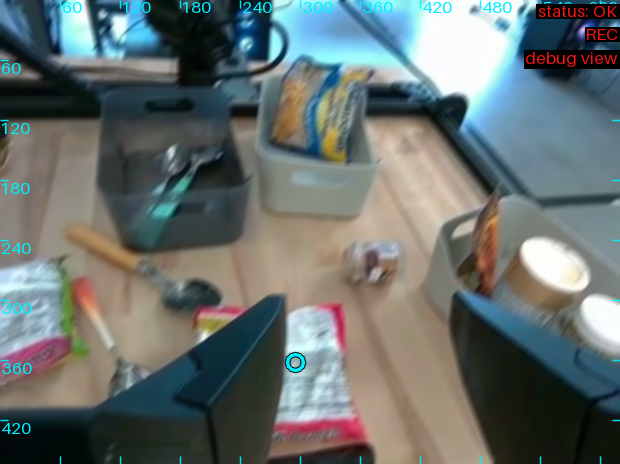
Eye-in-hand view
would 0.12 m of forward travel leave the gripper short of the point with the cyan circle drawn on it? Yes.
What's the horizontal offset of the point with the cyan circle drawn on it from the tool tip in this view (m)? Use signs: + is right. -0.043
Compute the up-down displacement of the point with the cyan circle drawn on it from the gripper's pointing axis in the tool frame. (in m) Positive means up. -0.155
